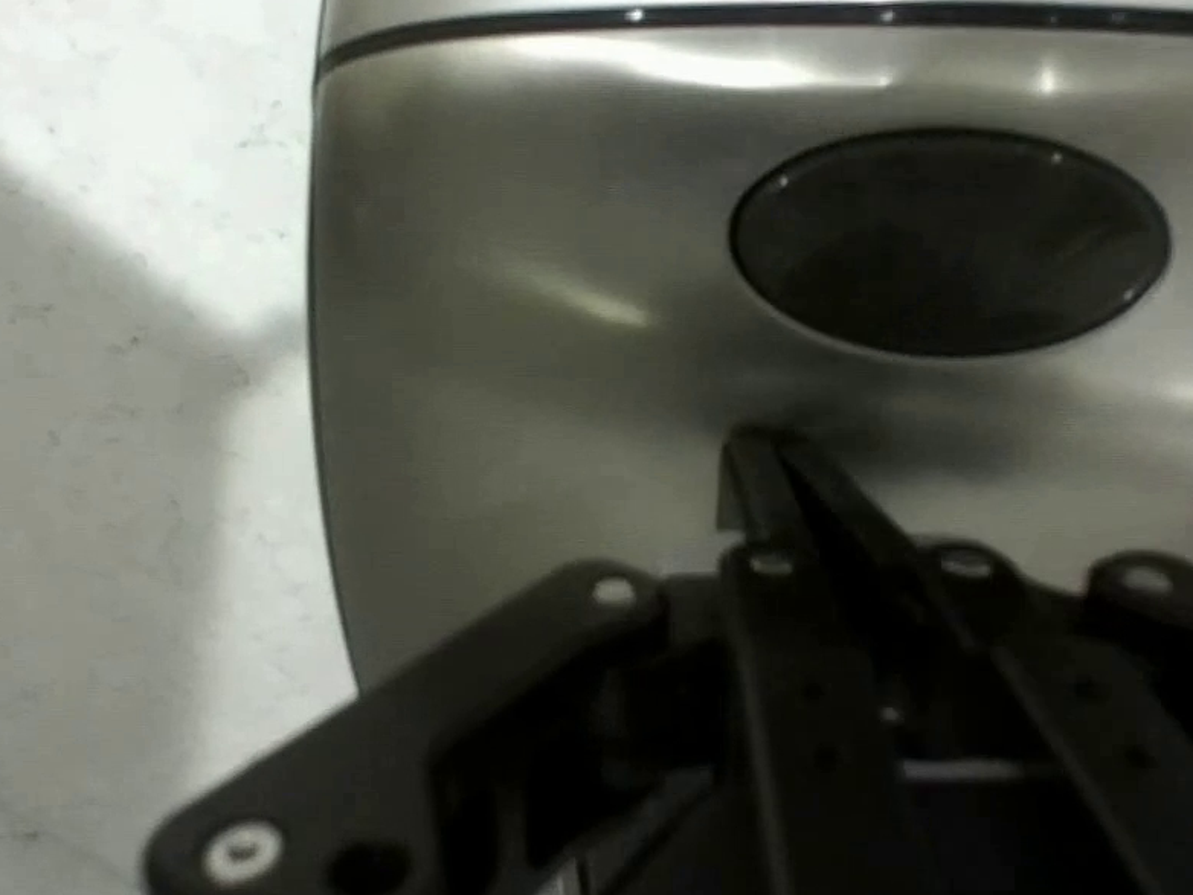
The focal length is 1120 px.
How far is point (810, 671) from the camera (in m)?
0.100
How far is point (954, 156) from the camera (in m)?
0.155
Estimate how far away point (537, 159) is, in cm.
16.7
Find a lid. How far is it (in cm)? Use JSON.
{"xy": [514, 421], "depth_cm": 19.4}
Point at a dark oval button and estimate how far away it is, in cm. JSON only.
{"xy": [952, 243], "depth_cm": 16.3}
